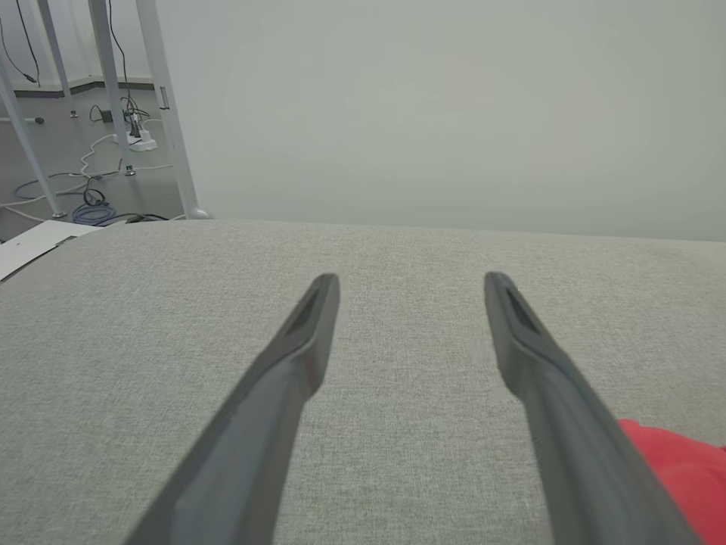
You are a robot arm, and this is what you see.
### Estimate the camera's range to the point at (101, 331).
The camera is 29.3 cm from the point at (101, 331).

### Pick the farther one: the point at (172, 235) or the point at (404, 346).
The point at (172, 235) is more distant.

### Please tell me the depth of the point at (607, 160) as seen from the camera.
Approximately 59.2 cm.

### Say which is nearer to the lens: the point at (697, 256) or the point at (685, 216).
It's the point at (697, 256).

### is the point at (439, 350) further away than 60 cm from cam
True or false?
false

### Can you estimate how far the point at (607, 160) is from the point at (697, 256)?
Approximately 25.6 cm.

